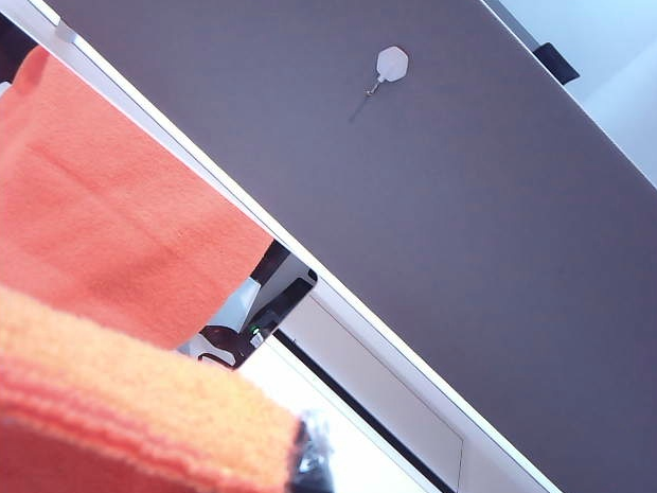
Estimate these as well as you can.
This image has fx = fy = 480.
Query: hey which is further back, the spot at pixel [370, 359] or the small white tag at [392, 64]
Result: spot at pixel [370, 359]
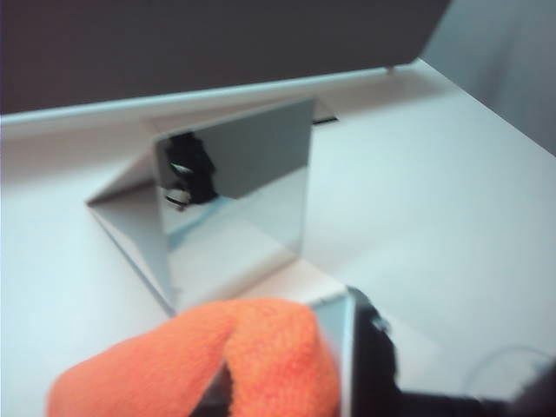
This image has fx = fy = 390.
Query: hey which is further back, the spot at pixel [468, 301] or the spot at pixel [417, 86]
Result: spot at pixel [417, 86]
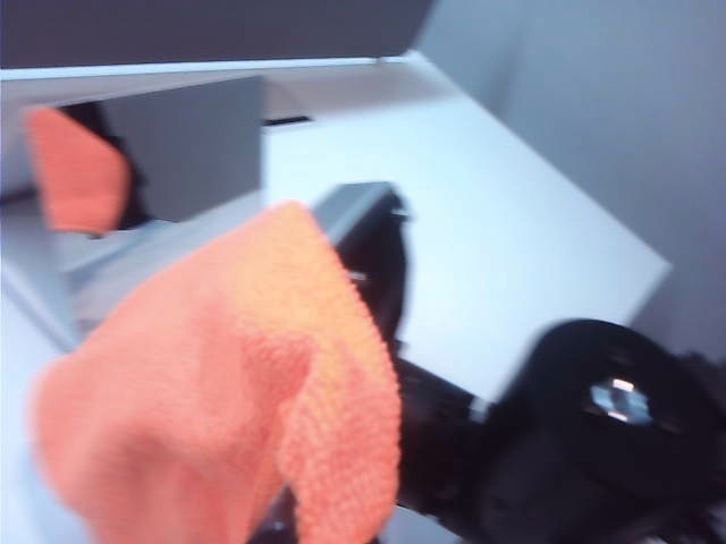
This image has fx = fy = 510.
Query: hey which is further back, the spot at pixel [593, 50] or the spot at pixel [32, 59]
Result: spot at pixel [593, 50]
